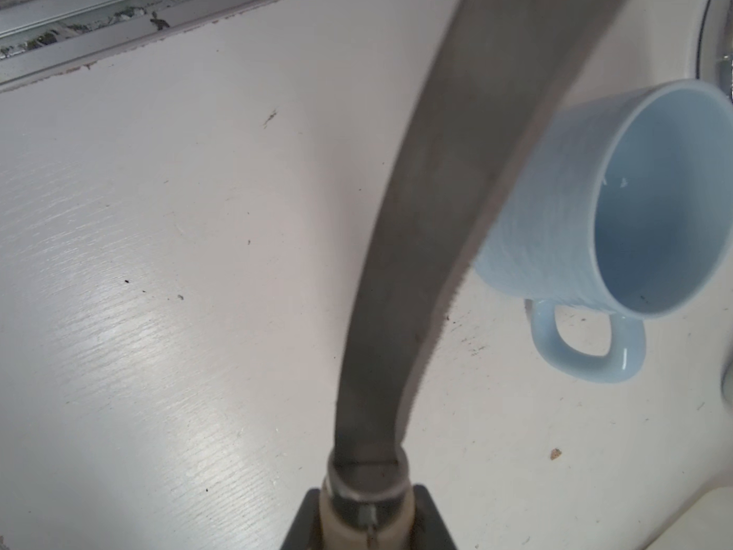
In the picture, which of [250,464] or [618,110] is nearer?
[618,110]

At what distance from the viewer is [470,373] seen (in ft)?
0.830

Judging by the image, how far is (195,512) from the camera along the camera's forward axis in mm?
206

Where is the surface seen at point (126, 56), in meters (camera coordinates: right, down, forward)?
(-0.117, -0.098, 0.170)

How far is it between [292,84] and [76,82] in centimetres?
10.4

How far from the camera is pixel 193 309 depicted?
19.4 cm

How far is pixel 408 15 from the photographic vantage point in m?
0.212

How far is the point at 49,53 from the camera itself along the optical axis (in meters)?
0.165

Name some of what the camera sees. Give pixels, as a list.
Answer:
- grey sickle (440, 205)

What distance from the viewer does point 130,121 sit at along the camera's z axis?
6.89 inches

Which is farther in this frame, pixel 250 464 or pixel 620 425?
pixel 620 425

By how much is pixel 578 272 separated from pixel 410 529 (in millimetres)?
129

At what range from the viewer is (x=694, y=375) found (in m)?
0.325

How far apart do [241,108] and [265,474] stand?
0.674 ft

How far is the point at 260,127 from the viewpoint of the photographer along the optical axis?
0.194 metres

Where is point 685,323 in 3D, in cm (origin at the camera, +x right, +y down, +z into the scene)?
(26.8, 3.8, 31.2)

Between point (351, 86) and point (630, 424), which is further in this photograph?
point (630, 424)

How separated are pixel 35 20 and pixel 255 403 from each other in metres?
0.211
